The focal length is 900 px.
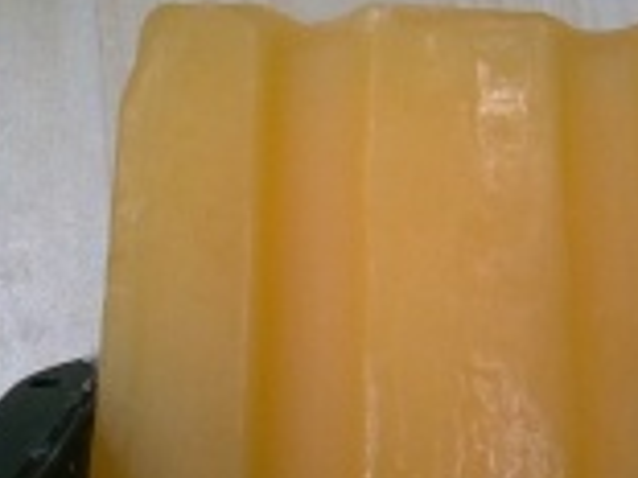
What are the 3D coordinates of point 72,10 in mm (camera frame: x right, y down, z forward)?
(-53, -49, 203)

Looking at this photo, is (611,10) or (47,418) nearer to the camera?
(47,418)

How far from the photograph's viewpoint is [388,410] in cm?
7.6

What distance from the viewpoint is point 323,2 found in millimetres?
201

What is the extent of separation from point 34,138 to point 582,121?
0.14m

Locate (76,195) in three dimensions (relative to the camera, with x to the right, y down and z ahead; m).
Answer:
(-0.050, -0.008, 0.189)

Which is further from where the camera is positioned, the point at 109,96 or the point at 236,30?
the point at 109,96

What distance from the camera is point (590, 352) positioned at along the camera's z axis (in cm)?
7.9

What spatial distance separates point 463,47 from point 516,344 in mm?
29

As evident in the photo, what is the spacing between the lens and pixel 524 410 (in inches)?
3.00

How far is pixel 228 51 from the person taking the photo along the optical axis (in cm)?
9.0

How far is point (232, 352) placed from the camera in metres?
0.08

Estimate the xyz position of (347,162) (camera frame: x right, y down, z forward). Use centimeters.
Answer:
(0.3, -0.7, 8.5)

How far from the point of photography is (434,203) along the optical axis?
82mm

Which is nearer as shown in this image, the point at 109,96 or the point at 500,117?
the point at 500,117

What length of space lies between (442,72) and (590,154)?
0.053ft

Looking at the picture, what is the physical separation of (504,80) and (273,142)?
23 mm

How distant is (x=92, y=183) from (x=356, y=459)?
0.421ft

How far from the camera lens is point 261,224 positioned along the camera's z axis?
0.278 feet

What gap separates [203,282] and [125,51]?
0.13 m

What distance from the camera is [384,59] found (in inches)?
3.44
